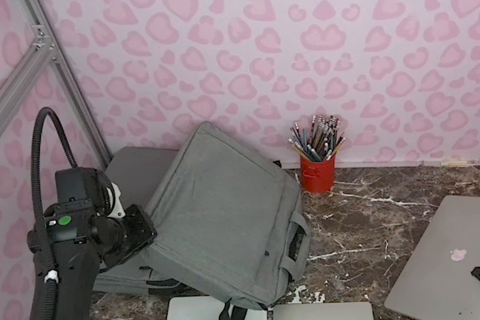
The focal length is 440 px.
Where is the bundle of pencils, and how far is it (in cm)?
(318, 143), 111.3 cm
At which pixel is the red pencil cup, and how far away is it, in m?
(317, 176), 1.122 m
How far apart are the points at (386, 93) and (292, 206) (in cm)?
36.8
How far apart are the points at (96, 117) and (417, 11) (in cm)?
82.9
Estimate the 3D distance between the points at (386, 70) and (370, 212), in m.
0.354
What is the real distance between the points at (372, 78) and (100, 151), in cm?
74.7
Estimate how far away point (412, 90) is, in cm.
108.9
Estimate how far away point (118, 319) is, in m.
0.949
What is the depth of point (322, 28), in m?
0.975
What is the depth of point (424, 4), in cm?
93.9
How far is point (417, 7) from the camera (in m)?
0.940
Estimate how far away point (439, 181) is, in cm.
120.5
